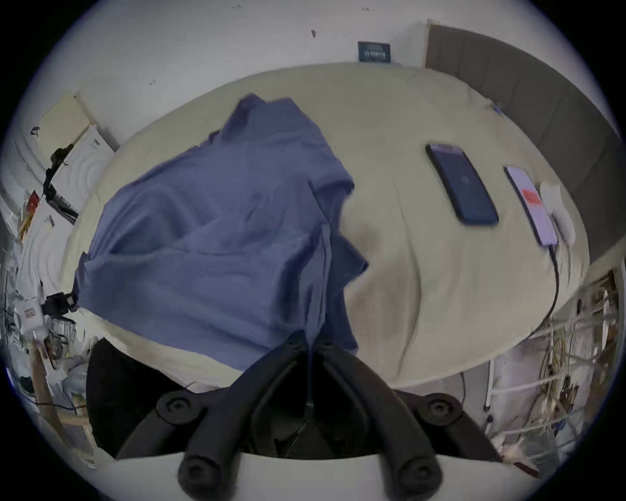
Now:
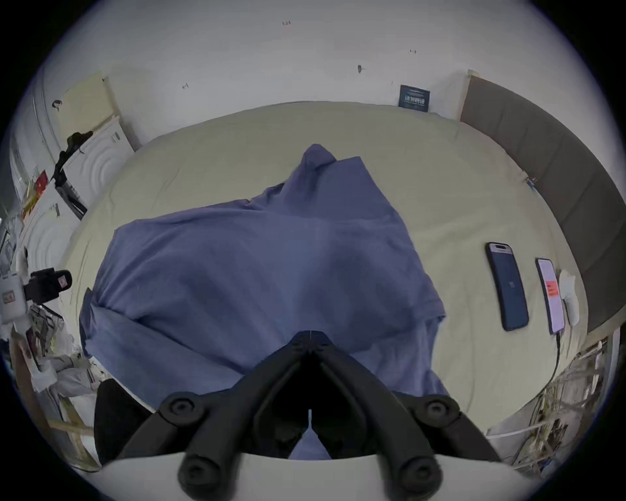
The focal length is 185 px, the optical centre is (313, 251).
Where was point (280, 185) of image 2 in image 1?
[220, 129]
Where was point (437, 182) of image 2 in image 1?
[373, 105]
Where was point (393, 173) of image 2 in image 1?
[326, 104]
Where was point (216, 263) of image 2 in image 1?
[167, 193]
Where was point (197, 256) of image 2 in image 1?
[155, 194]
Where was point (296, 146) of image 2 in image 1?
hidden
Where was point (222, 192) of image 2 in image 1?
[181, 152]
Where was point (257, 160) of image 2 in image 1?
[210, 122]
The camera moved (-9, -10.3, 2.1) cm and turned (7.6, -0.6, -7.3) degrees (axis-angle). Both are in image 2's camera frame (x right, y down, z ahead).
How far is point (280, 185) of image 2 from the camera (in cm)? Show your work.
Same point in image 1: (220, 129)
Lens distortion: too large to triangulate
Depth ≈ 30.1 cm
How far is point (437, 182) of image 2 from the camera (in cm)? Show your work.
Same point in image 1: (373, 105)
Lens distortion: too large to triangulate
Depth ≈ 30.2 cm
